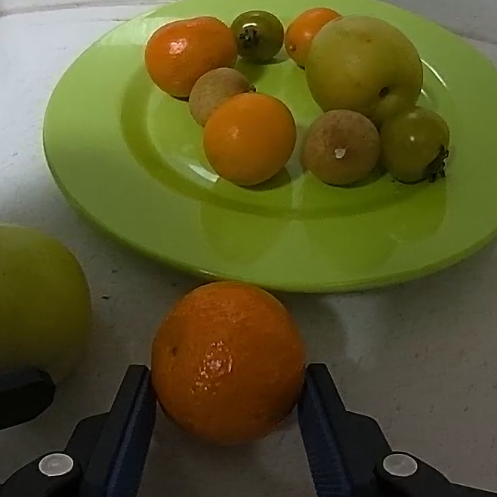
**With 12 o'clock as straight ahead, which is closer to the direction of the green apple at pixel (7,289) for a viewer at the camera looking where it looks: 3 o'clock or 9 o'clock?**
9 o'clock

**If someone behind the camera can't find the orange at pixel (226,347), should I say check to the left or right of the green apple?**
right

